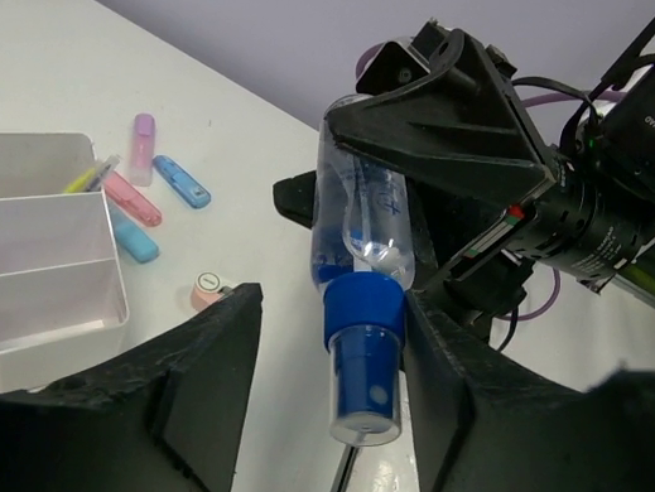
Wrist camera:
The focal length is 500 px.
pixel (254, 111) range from camera (millimeters): 758
camera depth of pixel (466, 126) (millimeters): 183
Euclidean pixel (244, 140)–pixel (133, 228) (millimeters): 245
sensor-to-pixel (150, 406) distance (millimeters): 71
point-to-point distance pixel (466, 126)–pixel (198, 86) (millimeters): 638
pixel (244, 140) z-depth (millimeters): 702
farther from camera (pixel (376, 240) vs pixel (133, 228)): pixel (133, 228)
pixel (198, 86) depth estimate (millimeters): 741
